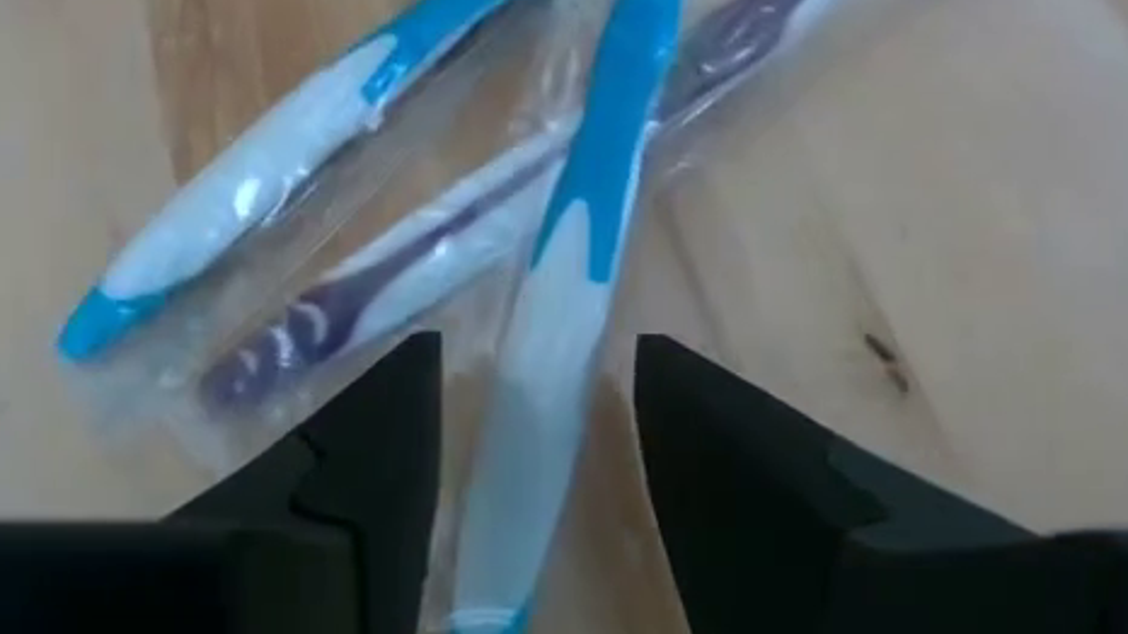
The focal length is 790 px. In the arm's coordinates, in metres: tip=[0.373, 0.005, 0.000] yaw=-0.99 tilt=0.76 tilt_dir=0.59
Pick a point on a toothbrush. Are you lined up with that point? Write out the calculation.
Toothbrush: pixel (327, 114)
Spot straight below the gripper: (538, 372)
Gap right in the picture ≈ -0.034 m
Gap up in the picture ≈ 0.044 m
Picture right, in the arm's axes = (cos(yaw), sin(yaw)) = (cos(-0.99), sin(-0.99)) = (0.549, -0.836)
Picture up, in the arm's axes = (-sin(yaw), cos(yaw)) = (0.836, 0.549)
Move = gap right * picture right + gap up * picture up = -0.034 * (0.549, -0.836) + 0.044 * (0.836, 0.549) = (0.018, 0.053) m
Goal = tip + move = (0.373, 0.005) + (0.018, 0.053) = (0.391, 0.058) m
Length of the move = sqrt(0.018^2 + 0.053^2) = 0.056 m
Lined up (within 0.02 m)? 0.056 >= 0.02, so no
